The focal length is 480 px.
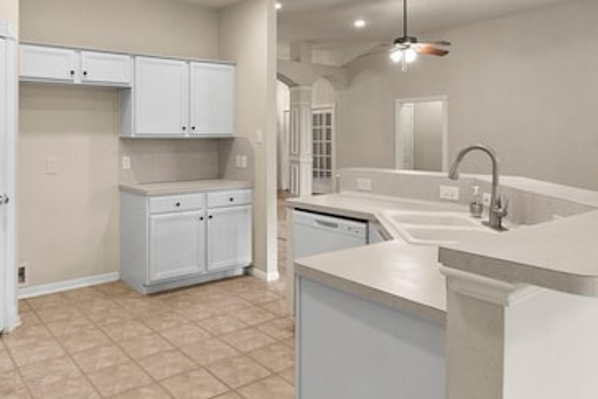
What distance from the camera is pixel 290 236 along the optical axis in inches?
126

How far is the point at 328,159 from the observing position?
9.70m

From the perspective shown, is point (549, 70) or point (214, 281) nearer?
point (214, 281)

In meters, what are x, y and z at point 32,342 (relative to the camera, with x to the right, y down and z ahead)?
(-1.69, 0.90, 2.92)

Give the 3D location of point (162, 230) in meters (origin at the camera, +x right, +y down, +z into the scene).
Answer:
(-1.14, 0.25, 3.88)

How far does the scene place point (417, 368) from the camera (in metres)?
1.33

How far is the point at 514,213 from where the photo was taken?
8.21 feet

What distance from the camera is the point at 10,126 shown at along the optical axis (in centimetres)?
288

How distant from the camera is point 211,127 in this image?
4381 millimetres

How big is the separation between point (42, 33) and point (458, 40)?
5522 mm

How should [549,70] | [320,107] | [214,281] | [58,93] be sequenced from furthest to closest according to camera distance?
[320,107]
[549,70]
[214,281]
[58,93]

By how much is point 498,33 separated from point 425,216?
4.74 meters

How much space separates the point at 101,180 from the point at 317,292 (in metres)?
3.05

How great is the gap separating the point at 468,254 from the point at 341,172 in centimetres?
266

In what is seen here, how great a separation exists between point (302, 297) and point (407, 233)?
81 cm

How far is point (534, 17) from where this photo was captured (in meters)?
6.17

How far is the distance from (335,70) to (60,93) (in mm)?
5341

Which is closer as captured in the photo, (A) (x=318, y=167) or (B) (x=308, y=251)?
(B) (x=308, y=251)

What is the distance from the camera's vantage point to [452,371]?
116cm

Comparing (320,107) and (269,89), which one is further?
(320,107)

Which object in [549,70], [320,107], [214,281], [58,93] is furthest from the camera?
[320,107]

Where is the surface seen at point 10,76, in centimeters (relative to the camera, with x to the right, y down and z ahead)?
(-189, -80, 284)

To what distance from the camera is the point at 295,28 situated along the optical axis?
6582 mm
